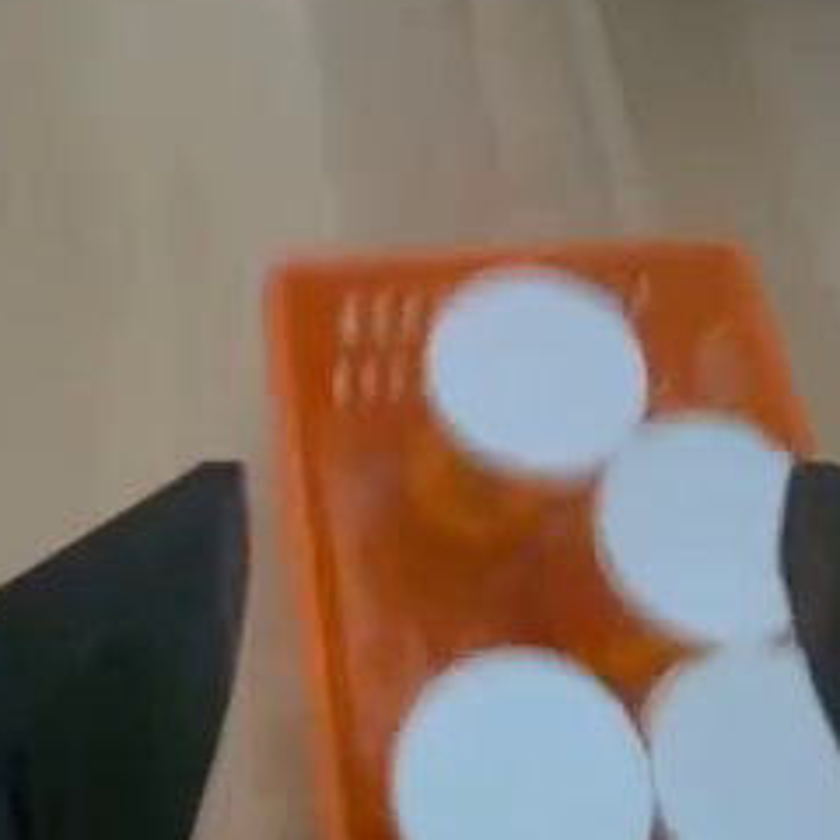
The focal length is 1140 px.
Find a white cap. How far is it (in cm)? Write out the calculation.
Position in the image: (519, 757)
Opposite edges: (393, 791), (649, 791)
Size in pixels = 649 - 393 = 256 px
Real size ~ 4.3 cm
Distance = focal length * real size / size in pixels = 1140 * 4.3 / 256 = 19.1 cm
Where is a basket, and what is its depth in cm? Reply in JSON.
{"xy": [348, 302], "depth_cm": 25.3}
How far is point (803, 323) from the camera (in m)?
0.319
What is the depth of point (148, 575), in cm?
8.3
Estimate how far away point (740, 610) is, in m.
0.211
